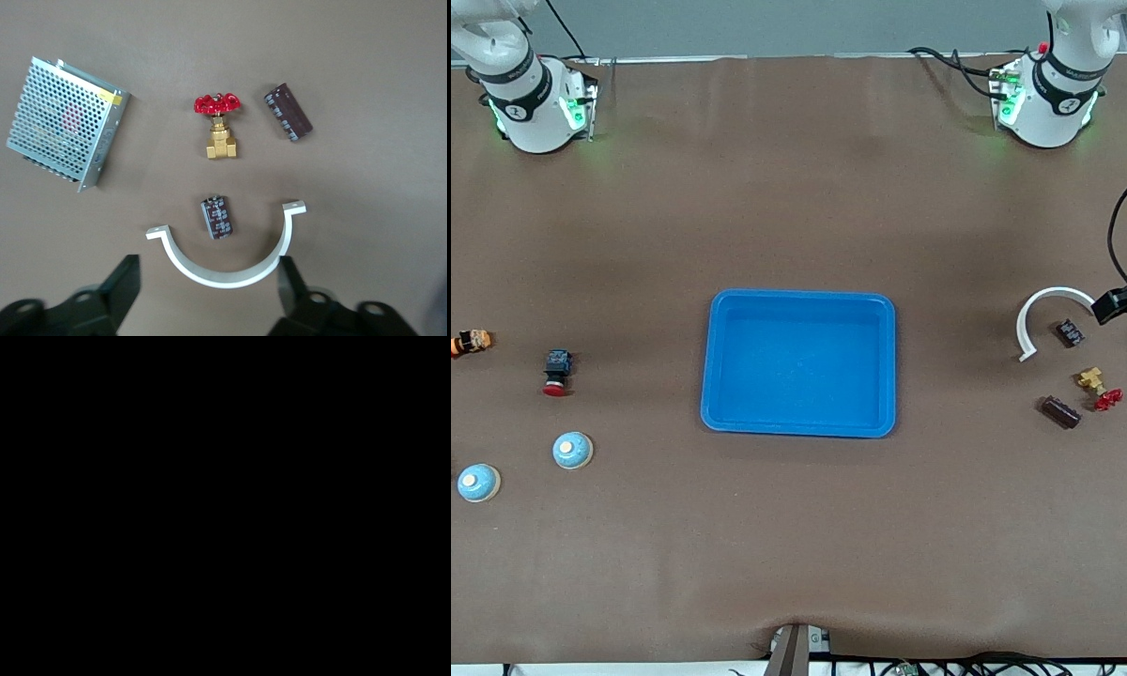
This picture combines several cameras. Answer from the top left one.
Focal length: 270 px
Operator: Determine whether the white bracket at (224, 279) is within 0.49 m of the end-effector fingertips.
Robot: Yes.
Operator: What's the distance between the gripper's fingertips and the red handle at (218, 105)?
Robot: 0.179 m.
